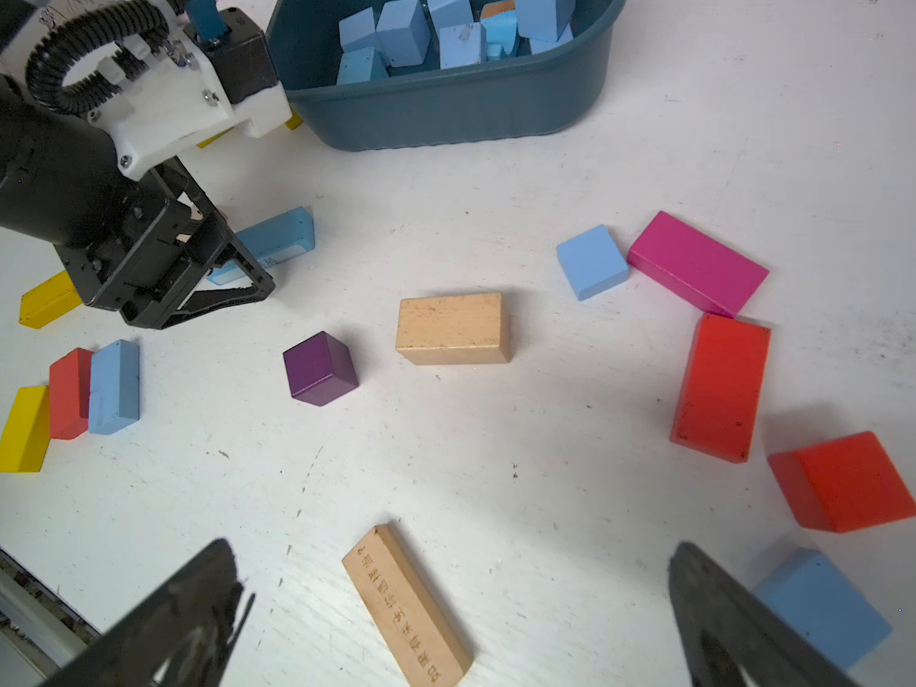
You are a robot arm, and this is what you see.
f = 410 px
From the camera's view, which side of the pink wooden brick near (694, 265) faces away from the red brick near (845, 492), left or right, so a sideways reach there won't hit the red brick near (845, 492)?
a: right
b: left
b: left
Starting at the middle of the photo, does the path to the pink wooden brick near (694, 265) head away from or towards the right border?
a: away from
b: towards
b: towards
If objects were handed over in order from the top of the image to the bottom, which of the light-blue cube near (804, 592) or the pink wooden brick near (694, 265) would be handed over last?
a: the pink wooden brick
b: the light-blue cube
b: the light-blue cube
